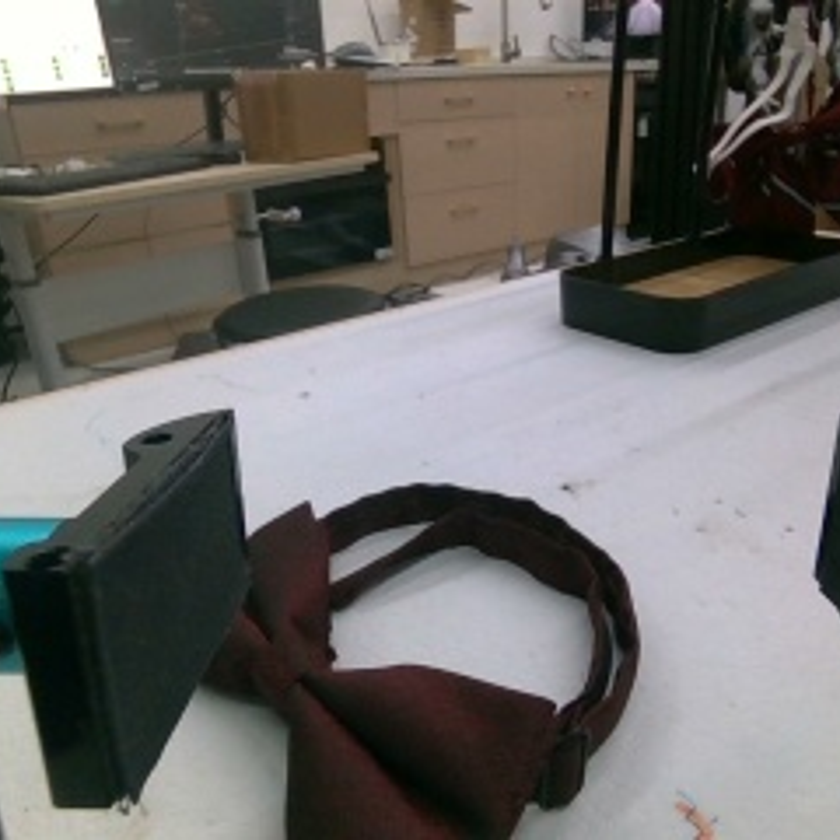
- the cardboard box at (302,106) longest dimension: 0.3m
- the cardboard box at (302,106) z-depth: 1.6m
